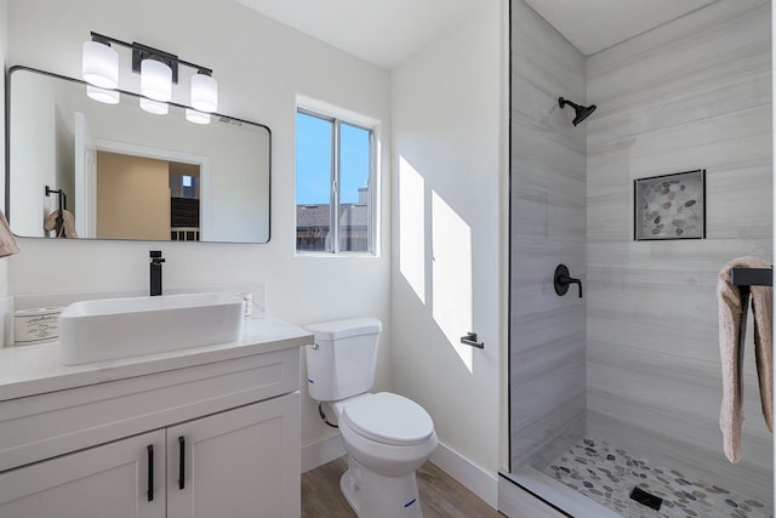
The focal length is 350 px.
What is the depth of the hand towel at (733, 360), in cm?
67.1
